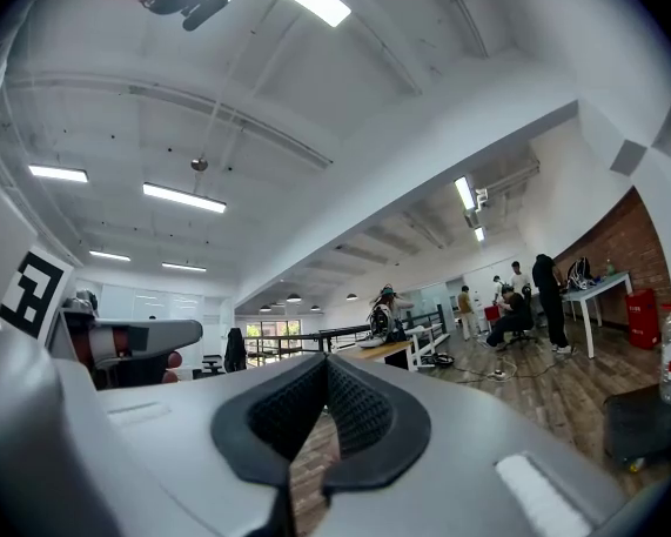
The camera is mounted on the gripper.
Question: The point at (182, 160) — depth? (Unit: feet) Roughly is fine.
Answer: 9 ft.

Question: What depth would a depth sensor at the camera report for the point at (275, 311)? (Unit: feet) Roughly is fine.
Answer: 30 ft.

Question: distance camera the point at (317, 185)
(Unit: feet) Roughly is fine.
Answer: 12 ft.

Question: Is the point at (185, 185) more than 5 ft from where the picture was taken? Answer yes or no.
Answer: Yes.

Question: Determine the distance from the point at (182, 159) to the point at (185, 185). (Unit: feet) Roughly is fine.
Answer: 3 ft.

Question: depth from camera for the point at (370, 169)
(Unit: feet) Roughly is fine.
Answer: 8 ft.

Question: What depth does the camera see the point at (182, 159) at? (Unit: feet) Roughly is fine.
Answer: 9 ft.

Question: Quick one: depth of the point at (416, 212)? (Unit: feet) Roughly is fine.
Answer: 17 ft.

